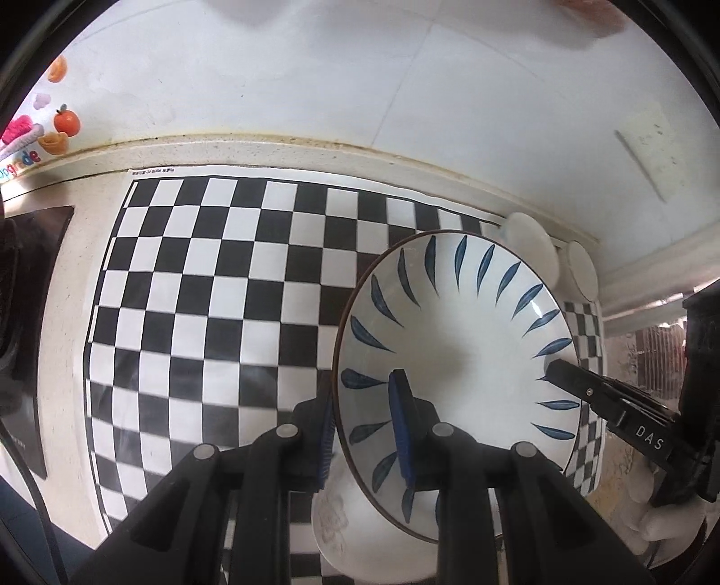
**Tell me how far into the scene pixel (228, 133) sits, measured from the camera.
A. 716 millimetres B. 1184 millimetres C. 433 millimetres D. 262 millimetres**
D

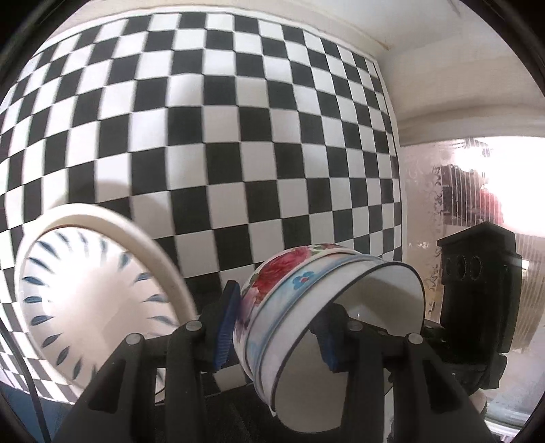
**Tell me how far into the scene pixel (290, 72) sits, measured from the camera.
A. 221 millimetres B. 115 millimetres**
A

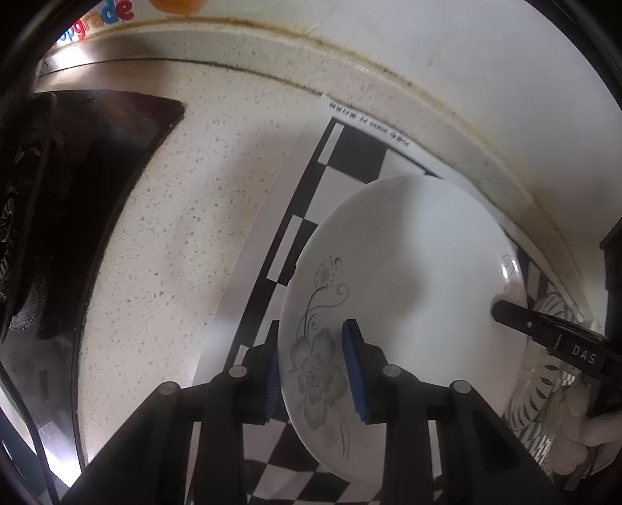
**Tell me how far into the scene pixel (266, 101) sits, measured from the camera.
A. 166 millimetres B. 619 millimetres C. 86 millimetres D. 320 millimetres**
A

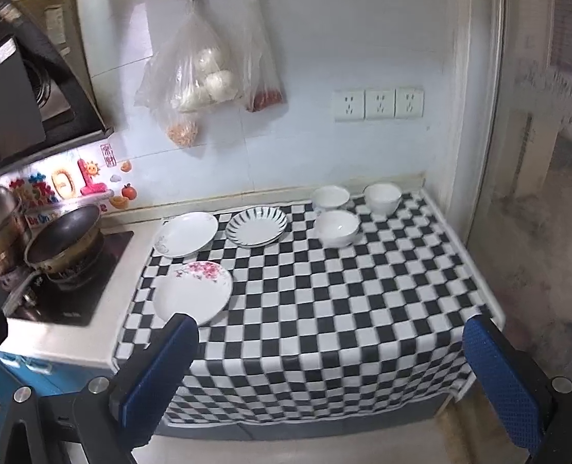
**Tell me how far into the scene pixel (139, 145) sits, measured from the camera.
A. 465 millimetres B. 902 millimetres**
B

